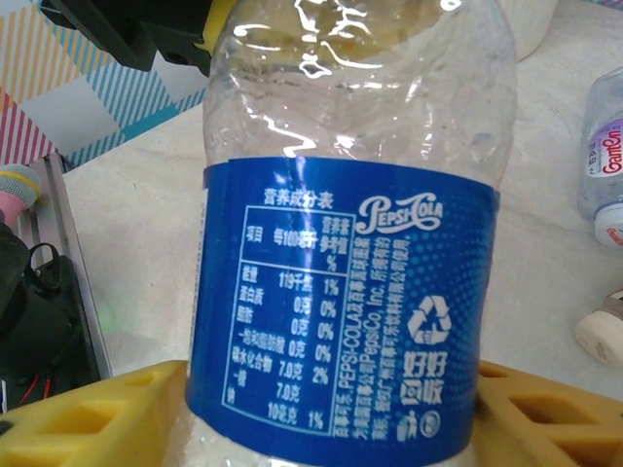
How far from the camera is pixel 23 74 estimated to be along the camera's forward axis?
0.460 metres

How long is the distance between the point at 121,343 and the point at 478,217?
1.124 ft

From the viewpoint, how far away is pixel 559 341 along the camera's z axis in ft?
0.858

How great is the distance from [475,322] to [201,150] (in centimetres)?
45.7

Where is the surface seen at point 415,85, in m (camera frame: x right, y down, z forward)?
(0.020, -0.027, 0.069)

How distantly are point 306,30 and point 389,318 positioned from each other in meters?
0.056

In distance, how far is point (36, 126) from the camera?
504 mm

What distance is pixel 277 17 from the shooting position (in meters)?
0.074

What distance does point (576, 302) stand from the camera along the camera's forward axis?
0.275 metres

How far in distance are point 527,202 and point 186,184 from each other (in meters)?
0.350

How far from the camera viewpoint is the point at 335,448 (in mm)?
50

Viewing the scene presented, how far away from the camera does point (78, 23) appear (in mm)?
95

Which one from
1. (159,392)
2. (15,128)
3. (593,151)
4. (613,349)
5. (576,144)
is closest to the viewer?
(159,392)

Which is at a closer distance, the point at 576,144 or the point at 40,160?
the point at 576,144

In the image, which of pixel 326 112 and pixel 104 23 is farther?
pixel 104 23

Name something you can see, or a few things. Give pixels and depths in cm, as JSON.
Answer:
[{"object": "blue label", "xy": [341, 292], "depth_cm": 5.1}]

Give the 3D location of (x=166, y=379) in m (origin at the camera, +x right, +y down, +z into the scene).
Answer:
(-0.030, 0.031, 0.081)

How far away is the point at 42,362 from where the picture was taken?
1.002 feet
